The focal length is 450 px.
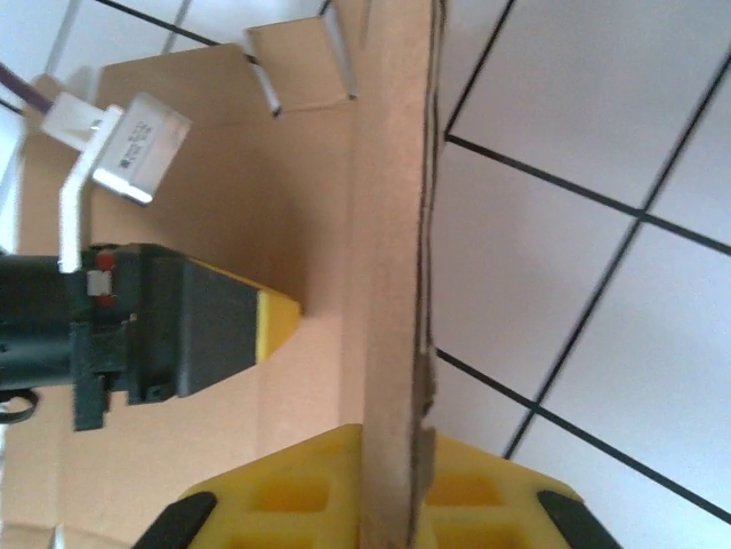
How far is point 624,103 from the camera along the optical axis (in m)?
0.20

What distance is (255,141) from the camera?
270 mm

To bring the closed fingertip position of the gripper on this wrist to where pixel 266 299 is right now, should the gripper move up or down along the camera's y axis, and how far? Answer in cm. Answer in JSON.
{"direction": "up", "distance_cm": 2.5}

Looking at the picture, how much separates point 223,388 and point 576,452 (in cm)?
19.3

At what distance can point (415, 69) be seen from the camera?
0.06 metres

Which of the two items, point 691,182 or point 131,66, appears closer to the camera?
point 691,182

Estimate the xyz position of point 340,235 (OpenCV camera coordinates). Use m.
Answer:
(-0.013, -0.024, 0.248)

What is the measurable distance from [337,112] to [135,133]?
0.371 ft

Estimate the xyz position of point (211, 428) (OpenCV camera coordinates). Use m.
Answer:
(-0.092, 0.090, 0.271)

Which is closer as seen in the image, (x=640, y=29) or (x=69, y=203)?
(x=69, y=203)

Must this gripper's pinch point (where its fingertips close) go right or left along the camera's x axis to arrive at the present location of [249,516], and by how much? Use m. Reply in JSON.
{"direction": "left", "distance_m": 0.017}

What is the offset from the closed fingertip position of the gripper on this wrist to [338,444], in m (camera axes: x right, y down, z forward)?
(-0.007, -0.005, -0.013)

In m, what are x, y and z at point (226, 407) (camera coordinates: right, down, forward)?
(-0.082, 0.076, 0.268)

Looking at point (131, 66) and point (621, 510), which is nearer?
point (621, 510)

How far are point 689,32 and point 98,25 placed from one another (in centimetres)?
36.1

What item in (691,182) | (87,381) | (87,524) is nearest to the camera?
(87,381)

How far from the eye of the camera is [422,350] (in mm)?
60

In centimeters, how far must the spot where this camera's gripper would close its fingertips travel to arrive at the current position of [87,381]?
12.3

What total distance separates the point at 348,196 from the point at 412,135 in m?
0.19

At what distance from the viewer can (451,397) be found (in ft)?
0.74

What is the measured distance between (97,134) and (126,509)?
0.793ft

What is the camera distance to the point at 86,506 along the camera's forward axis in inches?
11.85

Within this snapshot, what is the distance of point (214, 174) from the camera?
27.9 centimetres

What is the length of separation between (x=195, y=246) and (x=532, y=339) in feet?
0.67

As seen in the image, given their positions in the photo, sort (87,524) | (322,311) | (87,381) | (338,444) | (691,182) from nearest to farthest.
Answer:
(338,444) → (87,381) → (691,182) → (322,311) → (87,524)

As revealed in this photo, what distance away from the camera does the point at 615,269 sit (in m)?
0.20

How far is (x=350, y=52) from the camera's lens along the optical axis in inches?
9.93
